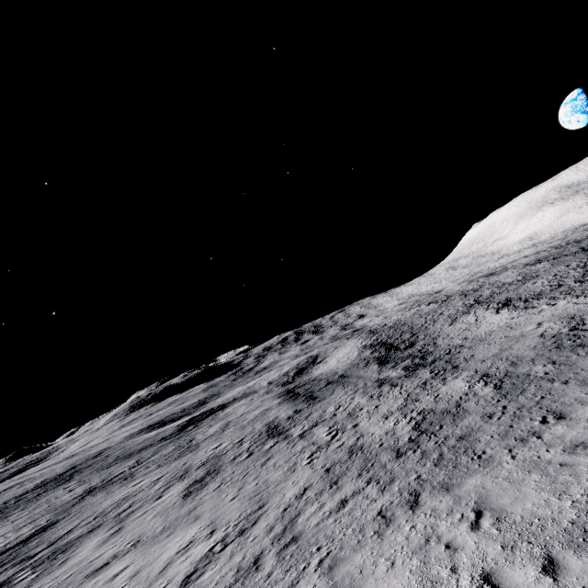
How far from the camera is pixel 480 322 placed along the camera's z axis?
134ft

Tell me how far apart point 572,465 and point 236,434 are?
29464 mm

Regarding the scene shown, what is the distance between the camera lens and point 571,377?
14.5 m

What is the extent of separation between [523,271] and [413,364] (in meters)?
47.1

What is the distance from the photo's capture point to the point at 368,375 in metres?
36.0

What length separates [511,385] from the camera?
53.8ft

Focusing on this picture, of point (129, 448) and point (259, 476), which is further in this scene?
point (129, 448)

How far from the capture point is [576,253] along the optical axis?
57.2m

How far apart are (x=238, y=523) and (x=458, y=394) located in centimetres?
1417

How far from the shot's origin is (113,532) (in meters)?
18.7

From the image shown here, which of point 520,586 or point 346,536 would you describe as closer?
point 520,586

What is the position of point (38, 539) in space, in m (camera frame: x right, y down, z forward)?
(-20.47, 19.66, 23.52)

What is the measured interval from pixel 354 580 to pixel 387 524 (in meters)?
2.11

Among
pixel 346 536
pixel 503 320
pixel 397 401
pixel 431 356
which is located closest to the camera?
pixel 346 536

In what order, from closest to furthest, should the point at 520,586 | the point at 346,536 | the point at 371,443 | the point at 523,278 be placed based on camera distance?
1. the point at 520,586
2. the point at 346,536
3. the point at 371,443
4. the point at 523,278

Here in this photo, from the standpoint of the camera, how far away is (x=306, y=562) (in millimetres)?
8234

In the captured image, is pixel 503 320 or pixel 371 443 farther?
pixel 503 320

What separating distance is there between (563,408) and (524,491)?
642 cm

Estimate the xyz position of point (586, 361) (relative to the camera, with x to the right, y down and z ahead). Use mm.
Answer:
(15832, 3653, 15906)

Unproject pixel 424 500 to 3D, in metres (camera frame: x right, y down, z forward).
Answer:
(3.94, 6.25, 8.91)

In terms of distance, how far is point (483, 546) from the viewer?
6.15 meters

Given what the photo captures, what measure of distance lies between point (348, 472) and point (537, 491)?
7.76m

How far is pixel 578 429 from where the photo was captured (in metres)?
9.52
